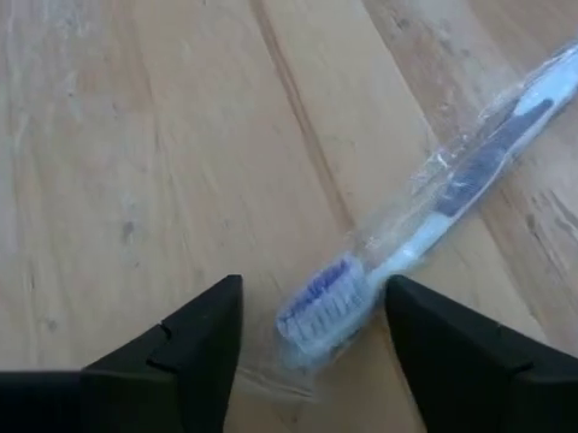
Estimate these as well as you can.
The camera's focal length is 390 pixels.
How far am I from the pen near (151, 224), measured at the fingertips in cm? I can't spot any pen.
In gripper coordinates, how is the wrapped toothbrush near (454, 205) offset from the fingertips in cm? 4 cm to the right / 2 cm up / 1 cm forward
